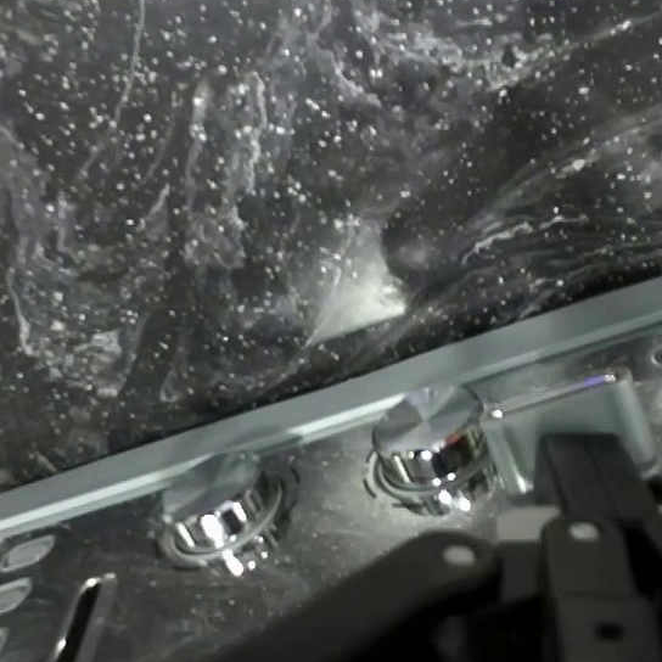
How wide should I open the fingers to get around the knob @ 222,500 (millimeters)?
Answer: Roughly 28 millimeters.
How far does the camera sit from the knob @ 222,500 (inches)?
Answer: Maybe 8.1 inches.
